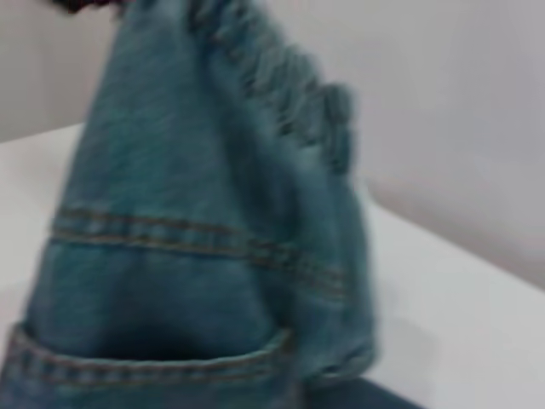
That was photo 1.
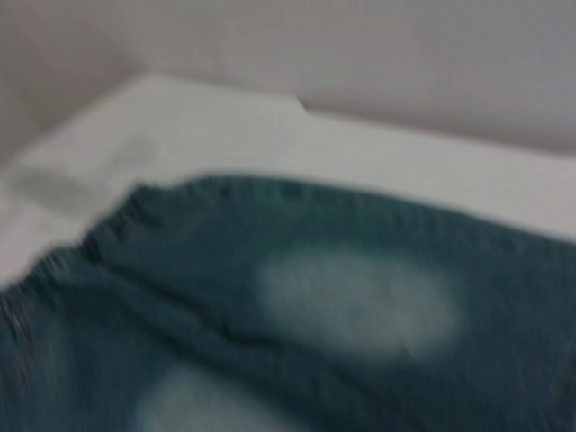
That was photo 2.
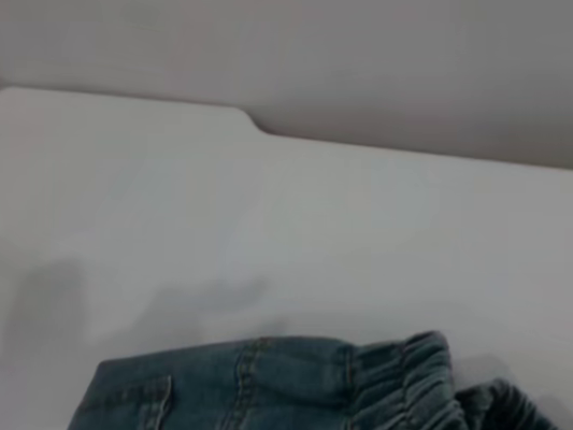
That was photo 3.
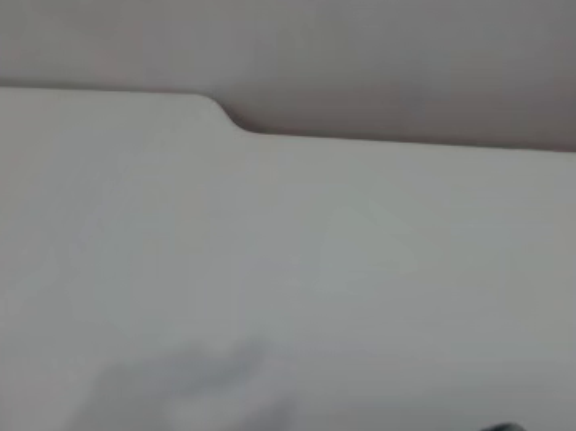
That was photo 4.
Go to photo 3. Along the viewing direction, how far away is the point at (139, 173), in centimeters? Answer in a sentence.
I'd say 51.5 cm.

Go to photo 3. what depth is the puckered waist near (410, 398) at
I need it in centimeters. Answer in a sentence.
It's 23.0 cm away.

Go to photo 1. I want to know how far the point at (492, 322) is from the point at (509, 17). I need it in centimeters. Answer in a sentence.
It comes to 21.3 cm.

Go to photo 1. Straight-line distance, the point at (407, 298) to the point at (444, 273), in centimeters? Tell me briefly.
Looks like 4.8 cm.

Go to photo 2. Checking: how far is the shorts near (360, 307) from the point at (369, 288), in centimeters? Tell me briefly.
~1.8 cm

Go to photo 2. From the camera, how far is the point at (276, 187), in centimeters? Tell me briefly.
Depth: 54.2 cm.

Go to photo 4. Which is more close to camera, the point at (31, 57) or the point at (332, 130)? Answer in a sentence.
The point at (332, 130) is closer.

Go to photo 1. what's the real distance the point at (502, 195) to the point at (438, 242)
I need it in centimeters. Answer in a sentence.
The distance is about 6.7 cm.

